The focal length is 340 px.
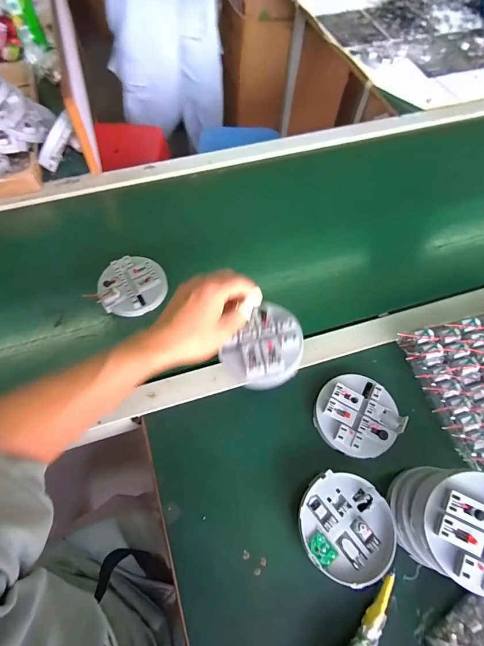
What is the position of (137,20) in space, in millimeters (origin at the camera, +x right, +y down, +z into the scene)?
(-317, -908, 1037)

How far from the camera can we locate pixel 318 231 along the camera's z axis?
85.9 cm

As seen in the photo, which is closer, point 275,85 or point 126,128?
point 126,128

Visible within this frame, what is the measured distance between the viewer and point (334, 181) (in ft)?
2.672

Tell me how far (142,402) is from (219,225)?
0.581 meters

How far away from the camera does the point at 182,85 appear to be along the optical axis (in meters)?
1.240

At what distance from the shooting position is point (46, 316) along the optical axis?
119.6 cm

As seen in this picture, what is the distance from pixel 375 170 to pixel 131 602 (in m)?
0.888

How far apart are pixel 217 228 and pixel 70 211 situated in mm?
545

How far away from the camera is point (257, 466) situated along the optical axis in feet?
1.540

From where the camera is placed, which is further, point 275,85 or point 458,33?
point 275,85

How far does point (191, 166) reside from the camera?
2.244 feet

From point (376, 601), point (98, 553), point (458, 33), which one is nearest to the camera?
point (376, 601)

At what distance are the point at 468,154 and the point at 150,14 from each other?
0.979m

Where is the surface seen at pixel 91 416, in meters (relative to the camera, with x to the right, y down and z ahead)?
(-0.161, 0.100, 0.353)

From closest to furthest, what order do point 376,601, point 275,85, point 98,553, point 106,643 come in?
point 106,643 < point 376,601 < point 98,553 < point 275,85

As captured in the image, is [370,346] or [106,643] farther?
[370,346]

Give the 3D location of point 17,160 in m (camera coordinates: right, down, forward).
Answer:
(-0.418, -0.301, 0.623)

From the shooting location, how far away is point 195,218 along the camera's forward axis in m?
0.887

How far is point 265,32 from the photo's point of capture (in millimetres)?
1295

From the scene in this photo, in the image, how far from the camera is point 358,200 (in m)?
0.801

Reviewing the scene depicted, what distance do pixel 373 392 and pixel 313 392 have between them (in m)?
0.078

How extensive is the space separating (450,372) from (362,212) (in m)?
0.462
